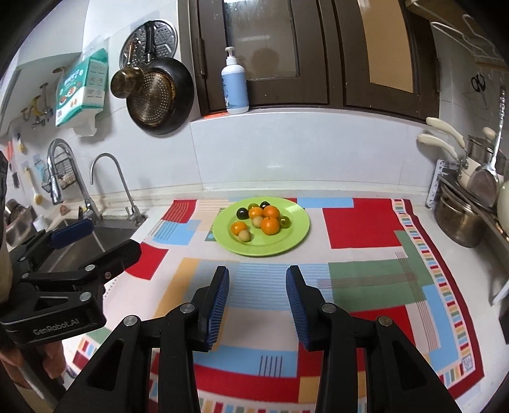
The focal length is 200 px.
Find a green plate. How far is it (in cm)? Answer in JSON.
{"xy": [296, 235], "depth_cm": 40.0}
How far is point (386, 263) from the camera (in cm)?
32.0
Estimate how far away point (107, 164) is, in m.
0.559
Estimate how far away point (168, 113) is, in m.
0.406
